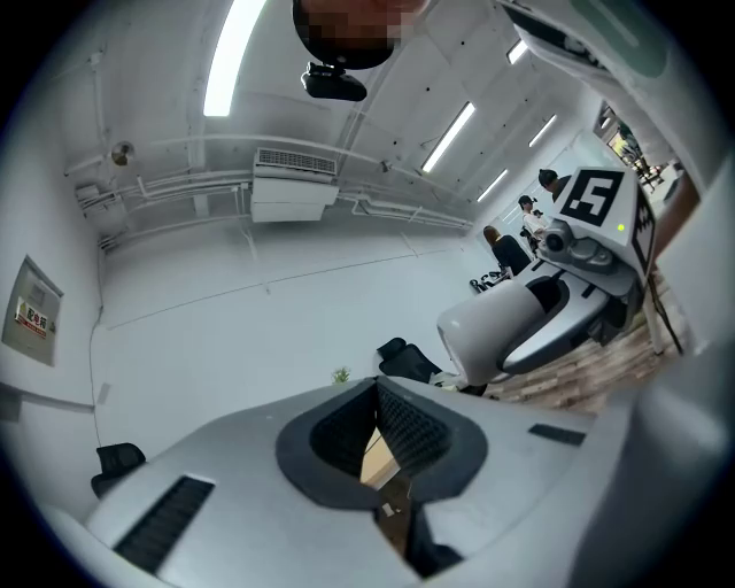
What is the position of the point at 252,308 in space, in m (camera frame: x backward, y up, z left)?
(-1.464, -0.169, 1.106)

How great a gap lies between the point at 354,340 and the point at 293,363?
643 millimetres

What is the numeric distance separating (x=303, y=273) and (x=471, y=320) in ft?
6.461

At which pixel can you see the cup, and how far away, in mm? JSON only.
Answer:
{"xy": [495, 330], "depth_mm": 125}

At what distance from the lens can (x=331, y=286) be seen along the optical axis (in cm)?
198.5

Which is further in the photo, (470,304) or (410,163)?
(410,163)

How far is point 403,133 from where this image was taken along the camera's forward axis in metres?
1.965

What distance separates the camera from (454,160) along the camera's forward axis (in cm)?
260.5

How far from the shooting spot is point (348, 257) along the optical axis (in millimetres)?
2340

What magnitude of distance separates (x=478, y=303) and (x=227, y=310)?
185.0 centimetres

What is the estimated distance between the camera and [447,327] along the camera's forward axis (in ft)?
0.493

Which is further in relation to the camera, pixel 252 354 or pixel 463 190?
pixel 463 190

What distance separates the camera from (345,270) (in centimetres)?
219.4

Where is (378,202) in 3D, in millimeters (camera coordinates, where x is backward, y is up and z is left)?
(-2611, 1414, -155)

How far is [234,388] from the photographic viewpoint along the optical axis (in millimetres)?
1059

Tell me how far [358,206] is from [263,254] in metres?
1.635

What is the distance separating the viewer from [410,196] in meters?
3.123

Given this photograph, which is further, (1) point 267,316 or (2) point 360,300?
(2) point 360,300
